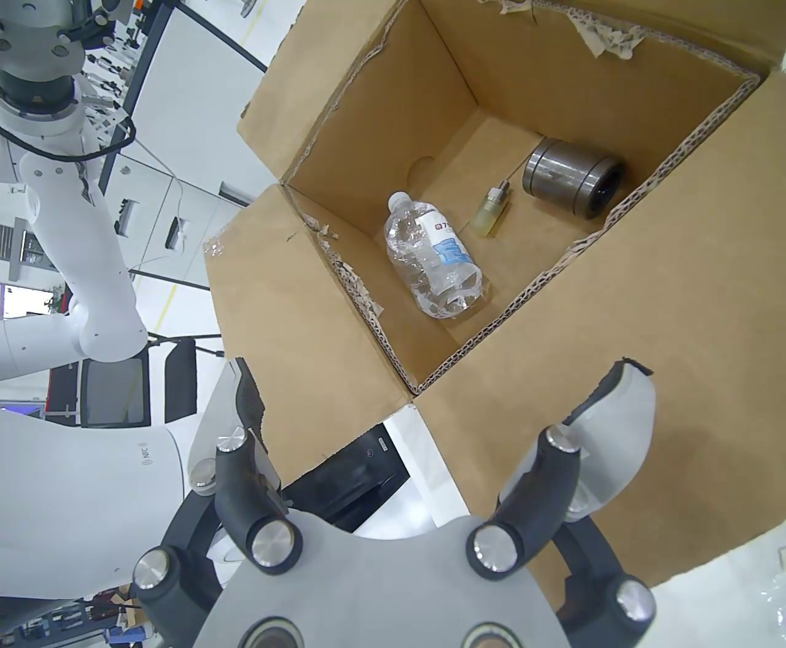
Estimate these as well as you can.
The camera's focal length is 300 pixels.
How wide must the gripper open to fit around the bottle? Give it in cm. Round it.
8 cm

